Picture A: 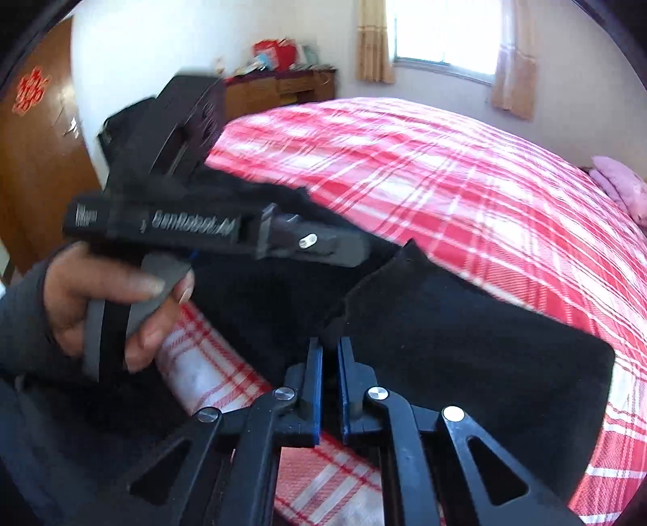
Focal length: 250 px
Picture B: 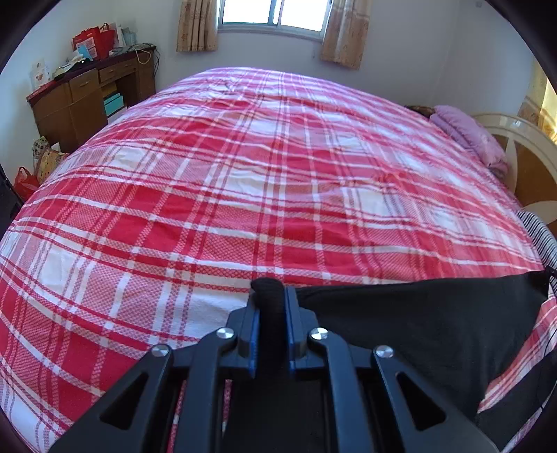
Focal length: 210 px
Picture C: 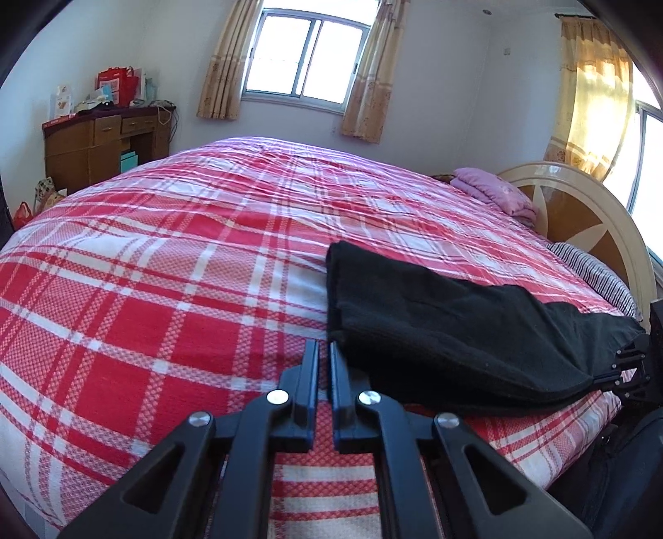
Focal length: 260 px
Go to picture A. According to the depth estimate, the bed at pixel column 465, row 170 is 0.374m from the camera.
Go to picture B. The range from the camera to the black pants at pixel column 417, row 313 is 0.146m.
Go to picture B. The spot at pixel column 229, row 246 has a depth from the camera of 0.177m.
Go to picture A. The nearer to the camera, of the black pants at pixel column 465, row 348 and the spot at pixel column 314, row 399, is the spot at pixel column 314, row 399.
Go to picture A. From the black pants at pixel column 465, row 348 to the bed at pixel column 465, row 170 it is 0.385m.
